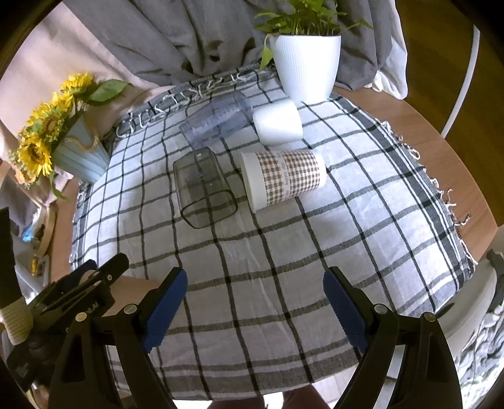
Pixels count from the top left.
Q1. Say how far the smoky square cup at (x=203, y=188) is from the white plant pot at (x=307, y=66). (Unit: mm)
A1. 280 mm

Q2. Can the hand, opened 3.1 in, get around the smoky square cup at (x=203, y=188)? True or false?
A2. true

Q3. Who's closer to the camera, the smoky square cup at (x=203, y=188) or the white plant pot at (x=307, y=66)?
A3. the smoky square cup

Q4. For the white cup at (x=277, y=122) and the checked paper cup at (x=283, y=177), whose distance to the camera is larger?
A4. the white cup

